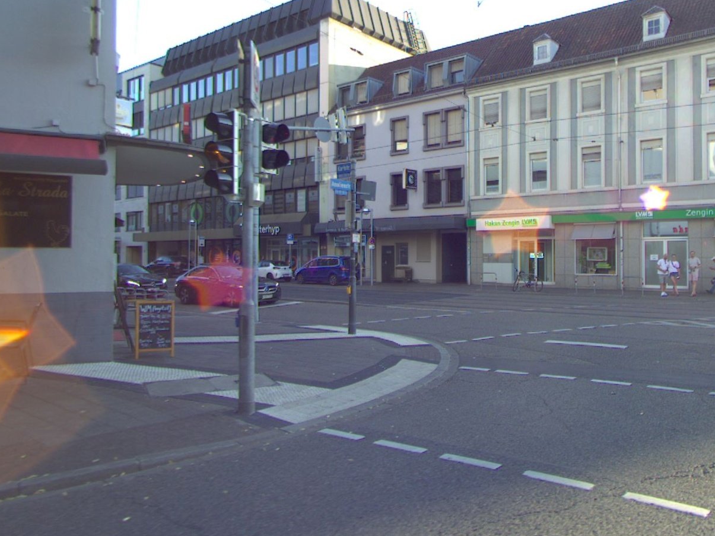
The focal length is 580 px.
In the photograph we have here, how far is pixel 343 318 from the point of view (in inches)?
599

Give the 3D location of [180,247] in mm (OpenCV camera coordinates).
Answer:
(-15982, -1830, 54262)

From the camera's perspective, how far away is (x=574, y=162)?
29331 mm

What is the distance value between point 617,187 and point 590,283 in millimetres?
5490

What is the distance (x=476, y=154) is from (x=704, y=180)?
12060 mm

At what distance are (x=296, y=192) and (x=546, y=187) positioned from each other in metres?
19.7

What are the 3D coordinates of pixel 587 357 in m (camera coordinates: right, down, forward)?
(3.52, 1.31, 8.76)

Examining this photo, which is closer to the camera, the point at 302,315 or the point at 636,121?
the point at 302,315

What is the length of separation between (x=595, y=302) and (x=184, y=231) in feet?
131

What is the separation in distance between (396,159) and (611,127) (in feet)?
44.8

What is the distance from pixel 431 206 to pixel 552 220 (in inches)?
311

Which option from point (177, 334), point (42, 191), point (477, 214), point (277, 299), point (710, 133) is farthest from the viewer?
point (477, 214)

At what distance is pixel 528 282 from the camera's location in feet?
91.9

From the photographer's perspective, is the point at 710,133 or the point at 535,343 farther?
the point at 710,133

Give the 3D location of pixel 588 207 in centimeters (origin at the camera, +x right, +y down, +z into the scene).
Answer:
(1181, -298, 2893)

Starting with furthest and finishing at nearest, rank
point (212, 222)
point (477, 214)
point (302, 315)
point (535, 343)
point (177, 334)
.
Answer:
point (212, 222), point (477, 214), point (302, 315), point (177, 334), point (535, 343)

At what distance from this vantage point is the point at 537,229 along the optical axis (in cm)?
3278

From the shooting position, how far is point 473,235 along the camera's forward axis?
3340cm

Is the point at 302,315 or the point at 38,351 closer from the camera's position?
the point at 38,351

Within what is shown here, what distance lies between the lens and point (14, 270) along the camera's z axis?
8.40 m

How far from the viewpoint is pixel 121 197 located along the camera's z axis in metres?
60.4

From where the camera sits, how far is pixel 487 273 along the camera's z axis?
32.9 metres

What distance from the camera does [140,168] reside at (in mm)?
12110
